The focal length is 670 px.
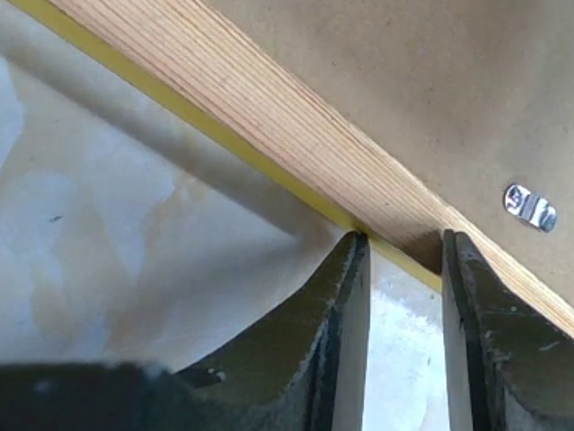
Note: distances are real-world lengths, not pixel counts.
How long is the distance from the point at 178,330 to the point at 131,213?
26mm

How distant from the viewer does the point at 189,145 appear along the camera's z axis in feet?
0.43

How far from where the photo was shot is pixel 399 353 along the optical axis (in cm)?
17.5

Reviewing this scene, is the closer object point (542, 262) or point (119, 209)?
point (119, 209)

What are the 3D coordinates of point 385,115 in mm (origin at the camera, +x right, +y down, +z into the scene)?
(21, -21, 142)

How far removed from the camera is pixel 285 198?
14.6 centimetres

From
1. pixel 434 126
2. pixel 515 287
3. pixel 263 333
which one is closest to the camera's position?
pixel 263 333

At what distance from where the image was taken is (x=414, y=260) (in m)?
0.14

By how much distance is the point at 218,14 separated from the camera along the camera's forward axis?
0.11 metres

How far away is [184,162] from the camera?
0.13 m

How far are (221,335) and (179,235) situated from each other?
0.96 inches

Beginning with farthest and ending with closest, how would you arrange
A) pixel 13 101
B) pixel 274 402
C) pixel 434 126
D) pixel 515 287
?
1. pixel 515 287
2. pixel 434 126
3. pixel 13 101
4. pixel 274 402

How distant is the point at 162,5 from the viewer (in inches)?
4.24

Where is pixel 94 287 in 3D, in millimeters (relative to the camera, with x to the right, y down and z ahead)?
(-34, 13, 130)

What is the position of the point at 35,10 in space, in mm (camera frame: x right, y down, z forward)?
(-37, -31, 105)

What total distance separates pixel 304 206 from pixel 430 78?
0.04m

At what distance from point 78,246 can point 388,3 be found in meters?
0.08

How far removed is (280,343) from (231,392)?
21mm

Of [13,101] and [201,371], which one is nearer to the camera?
[201,371]

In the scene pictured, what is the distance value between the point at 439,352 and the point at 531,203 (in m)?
0.05

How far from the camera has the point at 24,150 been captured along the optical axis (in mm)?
118

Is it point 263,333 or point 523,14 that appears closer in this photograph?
point 263,333

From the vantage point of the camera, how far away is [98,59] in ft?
0.37
